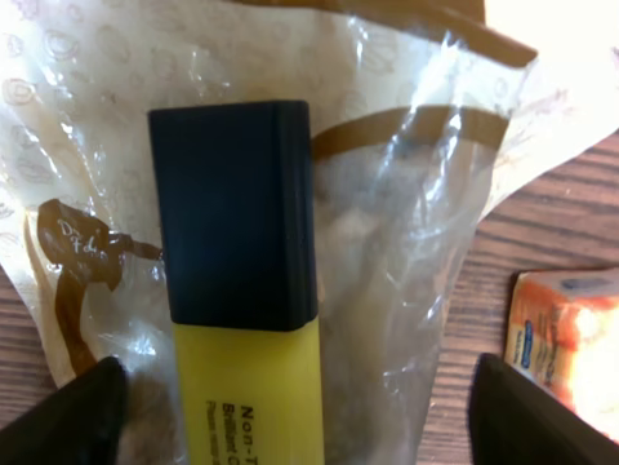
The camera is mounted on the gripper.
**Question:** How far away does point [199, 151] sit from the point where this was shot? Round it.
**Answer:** 7 centimeters.

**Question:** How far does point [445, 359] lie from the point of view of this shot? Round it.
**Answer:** 13 centimeters.

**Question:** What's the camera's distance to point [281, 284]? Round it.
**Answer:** 7 centimeters.

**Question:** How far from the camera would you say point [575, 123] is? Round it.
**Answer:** 12 centimeters.

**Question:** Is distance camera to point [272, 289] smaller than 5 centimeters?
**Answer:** No.

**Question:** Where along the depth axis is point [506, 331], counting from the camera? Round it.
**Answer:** 13 centimeters.

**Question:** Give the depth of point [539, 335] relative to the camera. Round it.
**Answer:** 11 centimeters.

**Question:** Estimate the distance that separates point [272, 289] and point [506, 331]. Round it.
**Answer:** 9 centimeters.

